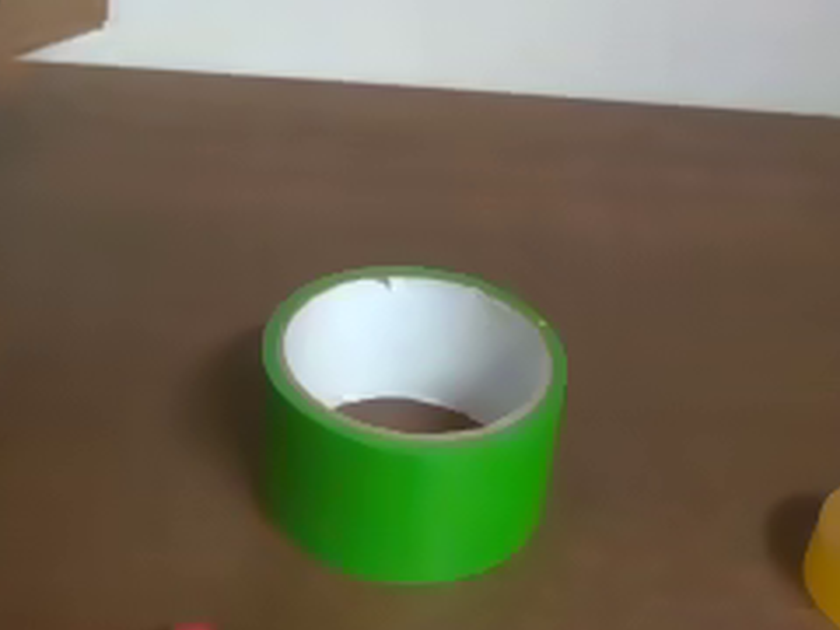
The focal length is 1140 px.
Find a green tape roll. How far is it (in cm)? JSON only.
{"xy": [407, 505], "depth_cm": 30.3}
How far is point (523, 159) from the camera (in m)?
0.562
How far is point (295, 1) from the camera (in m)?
0.616
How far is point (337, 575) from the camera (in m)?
0.321
